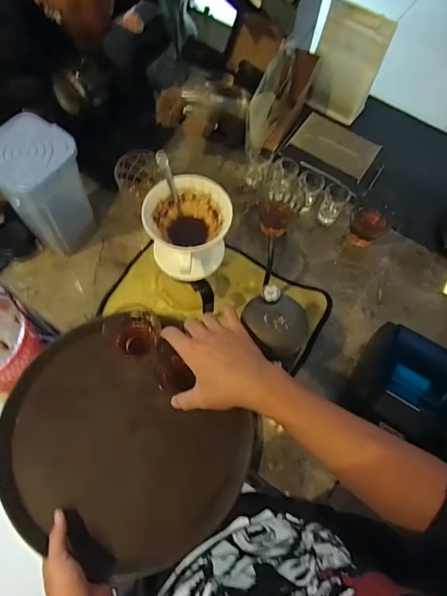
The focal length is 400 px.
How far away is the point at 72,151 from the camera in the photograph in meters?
0.54

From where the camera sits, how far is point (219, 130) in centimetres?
76.8

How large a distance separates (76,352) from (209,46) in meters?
0.58

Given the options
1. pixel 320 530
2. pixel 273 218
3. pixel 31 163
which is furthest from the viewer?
pixel 273 218

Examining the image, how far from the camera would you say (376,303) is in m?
0.69

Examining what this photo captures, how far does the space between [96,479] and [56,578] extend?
11.3cm

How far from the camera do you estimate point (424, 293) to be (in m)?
0.69

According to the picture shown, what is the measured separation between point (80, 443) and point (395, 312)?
54.0 cm

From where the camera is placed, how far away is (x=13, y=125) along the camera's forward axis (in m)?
0.53

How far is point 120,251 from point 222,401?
37.1 centimetres

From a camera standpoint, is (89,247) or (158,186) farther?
(89,247)

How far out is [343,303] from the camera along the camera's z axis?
676 millimetres

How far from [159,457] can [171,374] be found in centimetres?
11.4

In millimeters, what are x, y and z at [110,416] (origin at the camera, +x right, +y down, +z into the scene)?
(-158, 165, 550)

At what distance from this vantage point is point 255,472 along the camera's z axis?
557mm

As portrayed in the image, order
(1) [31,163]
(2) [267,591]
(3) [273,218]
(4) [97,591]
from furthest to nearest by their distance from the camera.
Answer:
(3) [273,218] > (1) [31,163] > (4) [97,591] > (2) [267,591]

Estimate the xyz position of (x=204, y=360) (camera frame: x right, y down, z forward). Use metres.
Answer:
(-0.022, 0.071, 0.449)

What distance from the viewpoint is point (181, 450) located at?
0.56m

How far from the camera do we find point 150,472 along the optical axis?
54.2 cm

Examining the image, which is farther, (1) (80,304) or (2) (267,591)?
(1) (80,304)

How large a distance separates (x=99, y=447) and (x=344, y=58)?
81.2 cm

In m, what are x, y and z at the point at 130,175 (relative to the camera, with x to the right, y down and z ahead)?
(-0.164, -0.216, 0.705)

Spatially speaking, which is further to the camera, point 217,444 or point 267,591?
point 217,444
